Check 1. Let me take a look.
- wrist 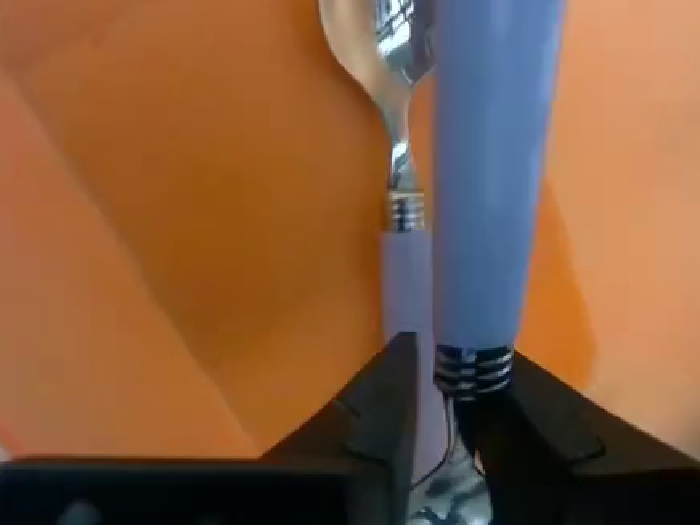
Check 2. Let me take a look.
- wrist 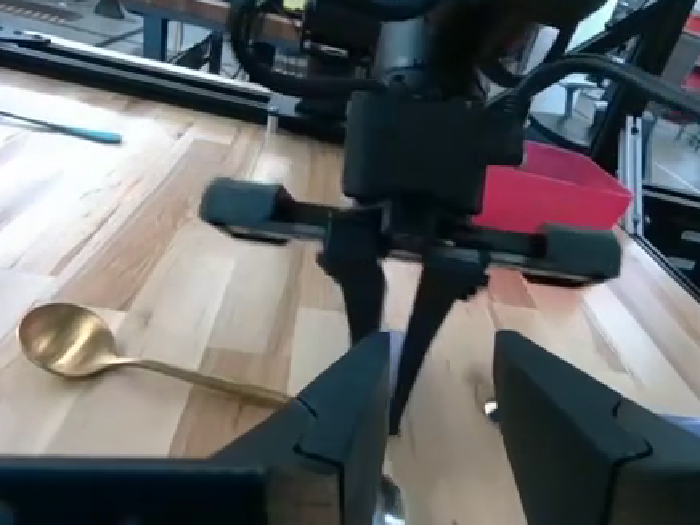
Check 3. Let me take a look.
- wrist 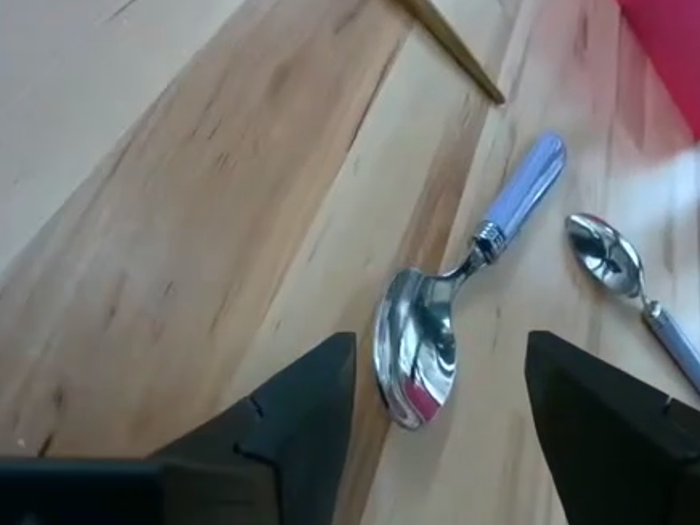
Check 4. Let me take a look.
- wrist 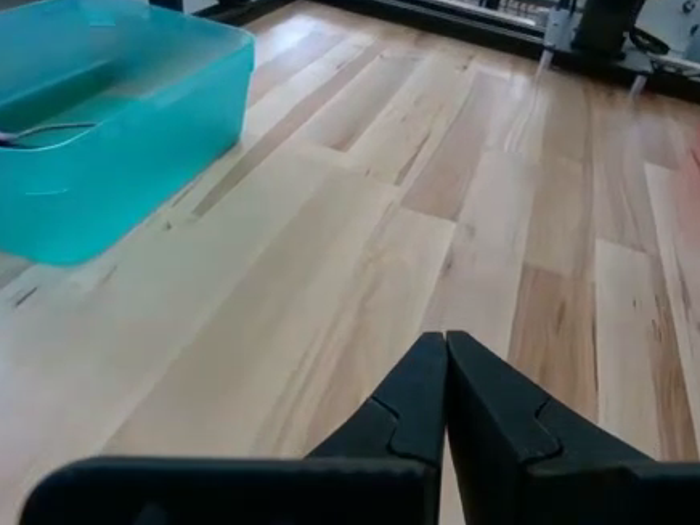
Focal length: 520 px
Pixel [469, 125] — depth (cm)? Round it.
43 centimetres.

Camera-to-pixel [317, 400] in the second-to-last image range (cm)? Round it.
7 centimetres.

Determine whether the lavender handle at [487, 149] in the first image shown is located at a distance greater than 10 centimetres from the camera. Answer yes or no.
No.

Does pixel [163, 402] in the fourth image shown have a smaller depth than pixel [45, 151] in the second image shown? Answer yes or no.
Yes.

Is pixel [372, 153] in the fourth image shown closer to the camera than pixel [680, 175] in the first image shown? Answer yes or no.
No.

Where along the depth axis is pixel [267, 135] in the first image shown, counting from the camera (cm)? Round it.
12 centimetres.

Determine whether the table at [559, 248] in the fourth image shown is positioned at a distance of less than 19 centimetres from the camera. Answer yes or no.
No.

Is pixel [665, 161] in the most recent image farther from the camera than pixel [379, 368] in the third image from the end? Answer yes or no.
Yes.

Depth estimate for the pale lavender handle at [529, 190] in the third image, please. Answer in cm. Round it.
19 centimetres.

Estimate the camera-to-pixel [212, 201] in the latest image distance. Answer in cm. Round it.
31 centimetres.

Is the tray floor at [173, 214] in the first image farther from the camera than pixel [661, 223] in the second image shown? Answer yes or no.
No.

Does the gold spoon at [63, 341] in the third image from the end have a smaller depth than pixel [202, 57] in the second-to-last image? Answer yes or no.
No.

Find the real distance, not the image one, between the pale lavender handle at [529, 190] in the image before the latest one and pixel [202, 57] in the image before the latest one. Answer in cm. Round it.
12 centimetres.

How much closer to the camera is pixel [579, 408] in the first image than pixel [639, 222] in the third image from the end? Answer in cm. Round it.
50 centimetres.

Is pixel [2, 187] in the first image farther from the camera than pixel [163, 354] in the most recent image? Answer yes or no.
No.

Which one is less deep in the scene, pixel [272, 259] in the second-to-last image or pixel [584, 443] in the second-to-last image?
Pixel [584, 443] in the second-to-last image.

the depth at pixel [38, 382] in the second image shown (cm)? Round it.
24 centimetres.

